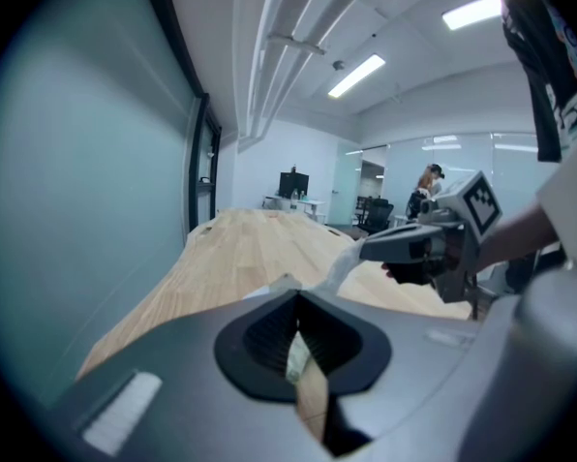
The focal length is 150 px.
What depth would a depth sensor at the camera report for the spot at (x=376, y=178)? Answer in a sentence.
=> I'd say 3.77 meters.
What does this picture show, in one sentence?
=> A gripper's-eye view of a long light-wood table in a bright office with glass walls, with another gripper device bearing a black-and-white marker on the right and a person in the background.
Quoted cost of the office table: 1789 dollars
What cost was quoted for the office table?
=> 1789 dollars
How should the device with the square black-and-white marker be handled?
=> Hold it by its body and avoid covering or scratching the marker.
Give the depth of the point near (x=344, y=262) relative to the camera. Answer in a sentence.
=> That's 0.17 meters.
